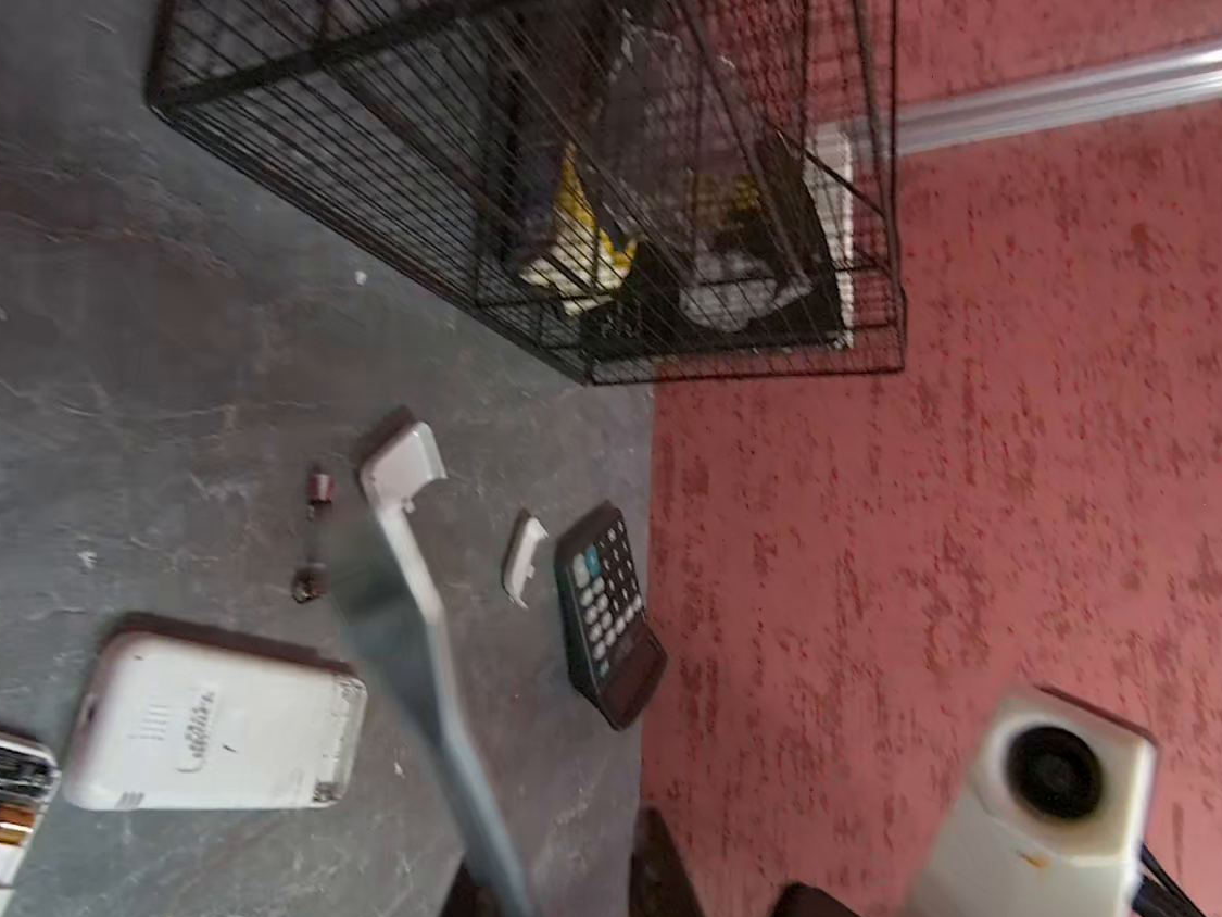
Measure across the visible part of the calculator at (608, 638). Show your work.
True size ~ 15.8 cm
Endpoints: (574, 525), (634, 720)
Size in pixels = sqrt((634 - 574)**2 + (720 - 525)**2) = 204 px
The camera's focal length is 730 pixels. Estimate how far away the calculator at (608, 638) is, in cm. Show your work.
Distance = focal length * true size / size in pixels = 730 * 15.8 / 204 = 56.5 cm
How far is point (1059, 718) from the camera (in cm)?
18.3
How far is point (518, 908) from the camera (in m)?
0.07
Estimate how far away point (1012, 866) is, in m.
0.18
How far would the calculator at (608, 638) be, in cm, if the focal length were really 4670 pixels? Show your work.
Distance = focal length * true size / size in pixels = 4670 * 15.8 / 204 = 361.7 cm
